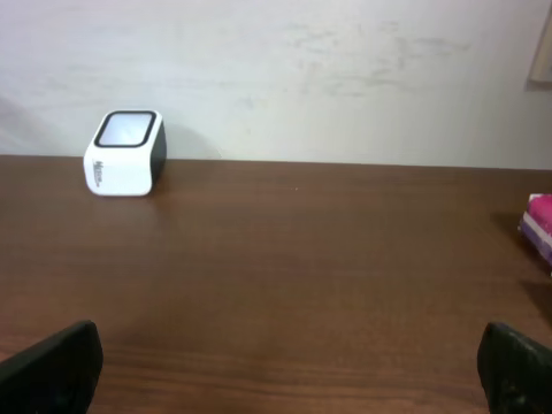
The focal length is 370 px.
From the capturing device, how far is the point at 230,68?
0.582m

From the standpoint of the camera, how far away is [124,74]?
23.42 inches

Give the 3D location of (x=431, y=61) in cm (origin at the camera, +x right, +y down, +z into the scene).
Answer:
(23.1, -21.5, 54.3)

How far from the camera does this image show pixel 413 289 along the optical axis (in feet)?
1.196

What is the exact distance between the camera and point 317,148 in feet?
2.054

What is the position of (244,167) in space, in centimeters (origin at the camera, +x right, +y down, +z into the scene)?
(-5.2, -6.6, 62.0)

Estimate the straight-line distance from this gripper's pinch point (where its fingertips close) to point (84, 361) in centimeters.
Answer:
4.8

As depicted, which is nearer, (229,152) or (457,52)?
(457,52)

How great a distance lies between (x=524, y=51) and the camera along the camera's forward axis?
0.524m

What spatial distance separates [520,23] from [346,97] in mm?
256

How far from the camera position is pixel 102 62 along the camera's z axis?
0.589m

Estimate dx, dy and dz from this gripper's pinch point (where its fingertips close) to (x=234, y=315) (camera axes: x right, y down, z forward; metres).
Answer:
(-0.039, 0.063, 0.241)

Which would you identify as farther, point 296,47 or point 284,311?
point 296,47

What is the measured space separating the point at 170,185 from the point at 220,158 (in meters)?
0.124

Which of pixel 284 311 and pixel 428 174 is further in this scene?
pixel 428 174

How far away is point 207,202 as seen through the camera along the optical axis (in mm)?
517

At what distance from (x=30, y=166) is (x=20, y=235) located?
0.737 ft

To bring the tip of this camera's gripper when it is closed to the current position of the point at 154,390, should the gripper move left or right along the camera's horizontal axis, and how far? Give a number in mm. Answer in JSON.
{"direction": "left", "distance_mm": 90}

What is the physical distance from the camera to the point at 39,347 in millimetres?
78

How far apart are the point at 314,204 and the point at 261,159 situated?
17.4 cm

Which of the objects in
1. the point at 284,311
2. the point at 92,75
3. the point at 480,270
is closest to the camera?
the point at 284,311

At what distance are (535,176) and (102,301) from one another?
2.127 feet

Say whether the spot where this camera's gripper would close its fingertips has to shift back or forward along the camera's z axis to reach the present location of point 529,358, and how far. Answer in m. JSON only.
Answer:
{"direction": "back", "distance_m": 0.022}

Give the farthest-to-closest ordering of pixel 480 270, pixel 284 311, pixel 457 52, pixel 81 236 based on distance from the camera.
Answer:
pixel 457 52
pixel 81 236
pixel 480 270
pixel 284 311

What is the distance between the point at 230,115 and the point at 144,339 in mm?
402

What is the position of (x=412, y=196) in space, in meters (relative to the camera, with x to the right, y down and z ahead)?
(0.197, -0.016, 0.535)

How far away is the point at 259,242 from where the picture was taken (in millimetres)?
434
